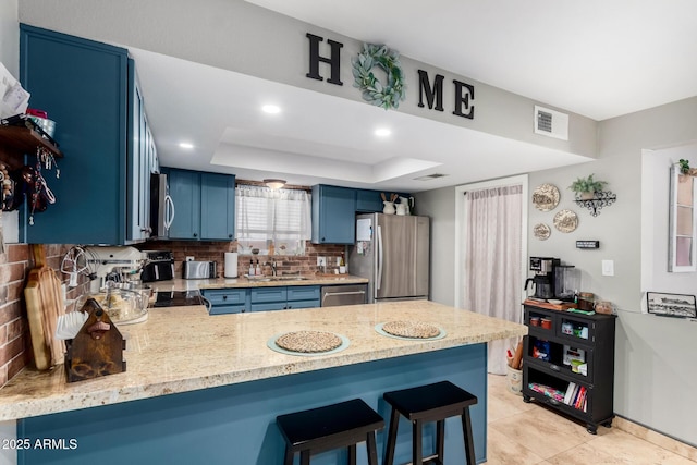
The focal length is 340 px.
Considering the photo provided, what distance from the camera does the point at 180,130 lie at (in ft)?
7.98

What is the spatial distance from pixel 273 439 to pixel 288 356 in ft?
1.39

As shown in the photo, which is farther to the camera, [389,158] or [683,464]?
[389,158]

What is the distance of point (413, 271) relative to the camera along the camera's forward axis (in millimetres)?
4719

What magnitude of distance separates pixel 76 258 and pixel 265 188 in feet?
9.20

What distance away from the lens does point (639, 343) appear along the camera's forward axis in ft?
9.06

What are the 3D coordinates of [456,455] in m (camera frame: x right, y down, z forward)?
(0.67, 1.38, 2.10)

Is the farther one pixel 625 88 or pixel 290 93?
pixel 625 88

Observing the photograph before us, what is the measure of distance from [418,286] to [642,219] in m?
2.60

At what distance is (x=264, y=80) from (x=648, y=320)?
333 cm

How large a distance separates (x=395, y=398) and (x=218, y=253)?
326 centimetres

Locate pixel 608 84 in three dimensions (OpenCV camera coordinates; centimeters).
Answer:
(178, -102, 234)

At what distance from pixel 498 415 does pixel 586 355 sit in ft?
2.99

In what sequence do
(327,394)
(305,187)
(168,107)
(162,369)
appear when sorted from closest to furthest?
(162,369) < (327,394) < (168,107) < (305,187)

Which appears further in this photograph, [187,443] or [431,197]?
[431,197]

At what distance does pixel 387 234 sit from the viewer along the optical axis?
4.55m

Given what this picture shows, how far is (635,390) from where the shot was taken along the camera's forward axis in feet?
9.12

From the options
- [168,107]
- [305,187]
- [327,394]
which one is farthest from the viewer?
[305,187]

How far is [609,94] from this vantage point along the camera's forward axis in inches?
98.0

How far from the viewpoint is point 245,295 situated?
3842 mm

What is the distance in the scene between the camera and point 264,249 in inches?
180

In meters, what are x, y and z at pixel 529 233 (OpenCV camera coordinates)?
(1.91, 0.01, 3.58)

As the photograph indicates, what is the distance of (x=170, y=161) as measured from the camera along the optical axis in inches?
136
